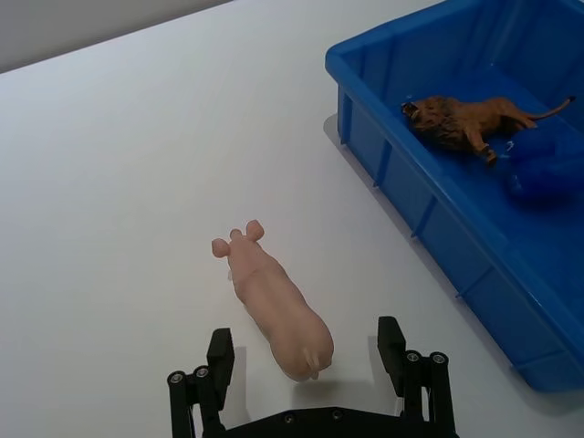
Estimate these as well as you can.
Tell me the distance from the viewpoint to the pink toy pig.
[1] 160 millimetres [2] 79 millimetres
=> 1
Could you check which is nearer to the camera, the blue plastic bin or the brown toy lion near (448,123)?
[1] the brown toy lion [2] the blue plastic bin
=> 2
